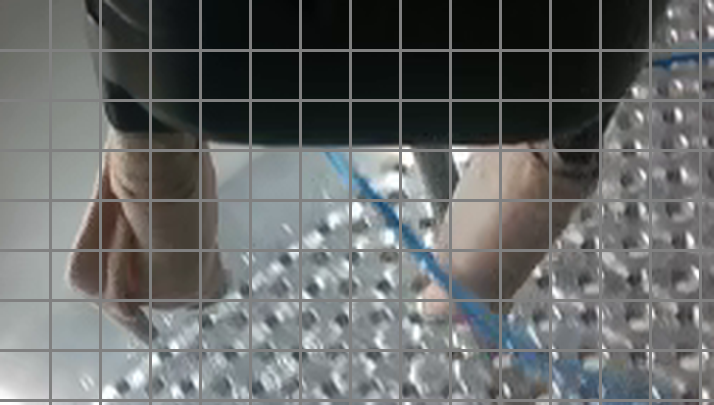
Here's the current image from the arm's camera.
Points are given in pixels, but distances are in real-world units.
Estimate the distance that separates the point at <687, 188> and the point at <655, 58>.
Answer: 6.5 centimetres
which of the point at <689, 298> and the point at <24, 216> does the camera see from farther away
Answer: The point at <24, 216> is farther.
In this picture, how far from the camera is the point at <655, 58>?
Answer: Close to 34.9 centimetres.
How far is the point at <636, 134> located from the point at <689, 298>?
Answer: Looks like 7.2 centimetres.
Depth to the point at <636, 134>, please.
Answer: About 32.9 centimetres from the camera.
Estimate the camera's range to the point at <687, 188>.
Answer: 30.9 centimetres.
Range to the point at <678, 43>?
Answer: Maybe 35.2 centimetres.
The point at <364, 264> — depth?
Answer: It's roughly 32.6 centimetres from the lens.
